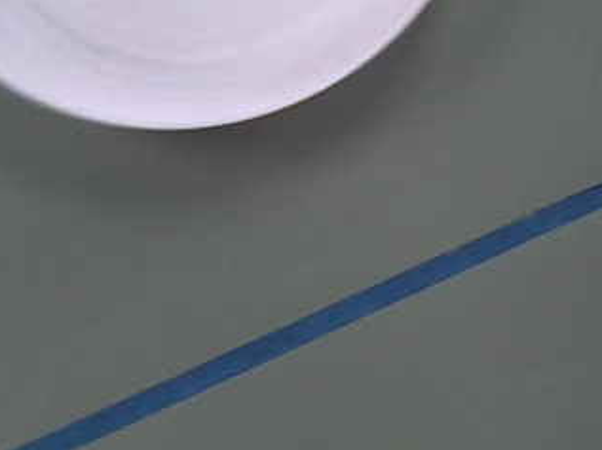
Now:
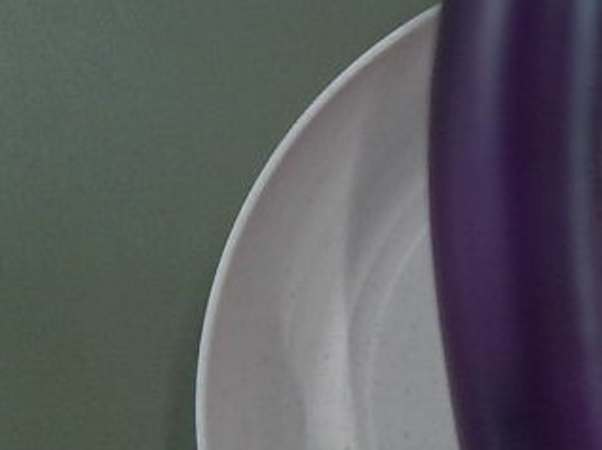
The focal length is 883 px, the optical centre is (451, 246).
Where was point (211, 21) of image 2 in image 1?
out of view
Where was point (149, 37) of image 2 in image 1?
out of view
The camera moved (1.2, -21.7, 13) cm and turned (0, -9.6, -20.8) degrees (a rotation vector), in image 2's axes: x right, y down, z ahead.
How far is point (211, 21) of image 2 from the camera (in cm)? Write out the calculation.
Match in image 1: out of view, so can't triangulate
Depth ≈ 26.1 cm
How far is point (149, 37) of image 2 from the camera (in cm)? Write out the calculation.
Match in image 1: out of view, so can't triangulate
Depth ≈ 26.3 cm
